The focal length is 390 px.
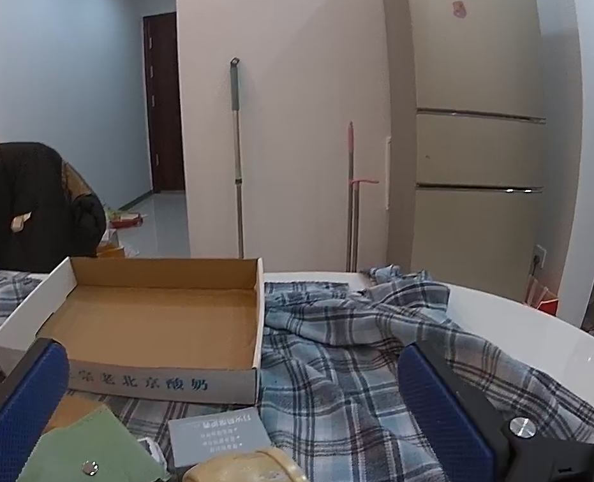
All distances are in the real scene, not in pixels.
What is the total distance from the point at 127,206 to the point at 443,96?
3.417 meters

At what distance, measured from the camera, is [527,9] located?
3.372 ft

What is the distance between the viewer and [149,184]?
4.340 metres

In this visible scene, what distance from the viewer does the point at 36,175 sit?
1281mm

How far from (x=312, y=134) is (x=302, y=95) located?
180 millimetres

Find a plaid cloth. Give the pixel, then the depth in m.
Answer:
(360, 416), 0.261 m

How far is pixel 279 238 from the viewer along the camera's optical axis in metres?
1.814

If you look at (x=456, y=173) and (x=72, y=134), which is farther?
(x=72, y=134)

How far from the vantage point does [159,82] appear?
4037mm

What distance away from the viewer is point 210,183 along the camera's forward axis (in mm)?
1751

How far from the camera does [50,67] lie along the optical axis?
7.390 feet

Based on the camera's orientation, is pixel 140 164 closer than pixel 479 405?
No

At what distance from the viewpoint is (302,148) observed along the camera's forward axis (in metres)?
1.693

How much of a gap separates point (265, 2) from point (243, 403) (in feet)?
5.557

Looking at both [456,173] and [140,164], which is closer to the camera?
[456,173]

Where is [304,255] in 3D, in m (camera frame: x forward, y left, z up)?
(1.834, -0.036, -0.067)

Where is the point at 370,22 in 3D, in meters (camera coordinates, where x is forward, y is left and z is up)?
(1.515, -0.357, 0.944)

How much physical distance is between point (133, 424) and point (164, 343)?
0.104 metres
